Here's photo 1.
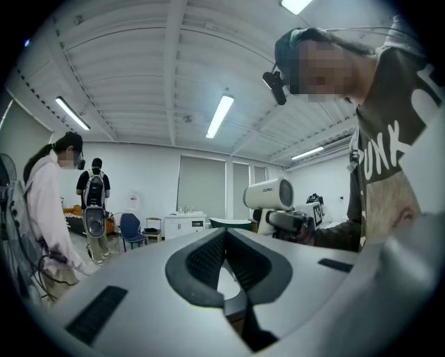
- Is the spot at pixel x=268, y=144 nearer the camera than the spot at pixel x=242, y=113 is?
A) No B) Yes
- A
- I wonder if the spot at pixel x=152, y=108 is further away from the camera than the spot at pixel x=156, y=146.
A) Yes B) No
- B
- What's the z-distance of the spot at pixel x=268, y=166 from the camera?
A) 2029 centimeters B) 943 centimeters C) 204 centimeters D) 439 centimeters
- D
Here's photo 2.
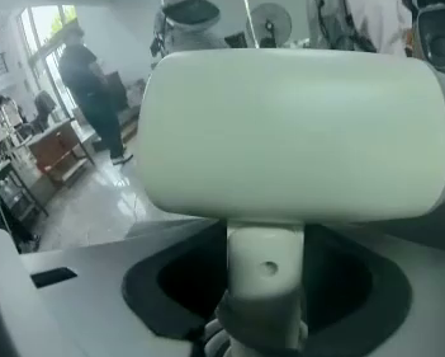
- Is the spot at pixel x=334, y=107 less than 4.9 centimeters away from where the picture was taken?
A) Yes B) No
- B
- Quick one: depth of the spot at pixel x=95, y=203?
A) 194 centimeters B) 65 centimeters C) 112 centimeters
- A
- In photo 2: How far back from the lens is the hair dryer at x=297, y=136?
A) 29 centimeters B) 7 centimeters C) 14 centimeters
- B
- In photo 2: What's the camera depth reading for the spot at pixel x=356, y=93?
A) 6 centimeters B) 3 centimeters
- A
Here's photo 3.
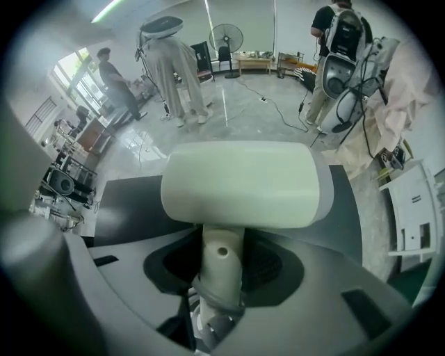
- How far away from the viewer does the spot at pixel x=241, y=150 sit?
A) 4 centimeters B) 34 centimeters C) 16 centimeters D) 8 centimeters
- D
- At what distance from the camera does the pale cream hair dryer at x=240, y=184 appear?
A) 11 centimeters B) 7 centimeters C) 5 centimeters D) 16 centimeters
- B
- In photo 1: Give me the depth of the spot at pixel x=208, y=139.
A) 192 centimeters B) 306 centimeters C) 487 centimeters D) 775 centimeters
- B
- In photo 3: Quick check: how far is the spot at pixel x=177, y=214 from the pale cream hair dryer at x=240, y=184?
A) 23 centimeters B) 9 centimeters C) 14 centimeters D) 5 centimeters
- D
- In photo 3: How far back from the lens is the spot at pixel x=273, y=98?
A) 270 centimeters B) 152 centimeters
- B
